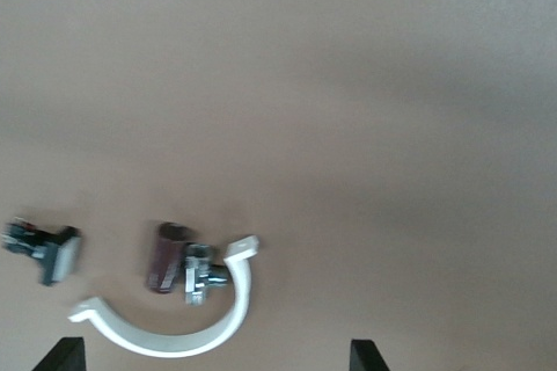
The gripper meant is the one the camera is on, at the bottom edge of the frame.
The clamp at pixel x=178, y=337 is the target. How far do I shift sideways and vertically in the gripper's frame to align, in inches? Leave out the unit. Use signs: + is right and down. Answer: (-2.3, 4.4)
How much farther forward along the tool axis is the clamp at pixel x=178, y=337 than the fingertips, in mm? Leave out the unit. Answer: 290
